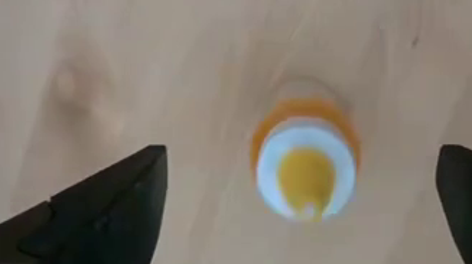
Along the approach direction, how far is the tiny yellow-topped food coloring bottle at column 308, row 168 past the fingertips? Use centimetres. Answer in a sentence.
To be level with the tiny yellow-topped food coloring bottle at column 308, row 168, the gripper must still advance 2.0cm.
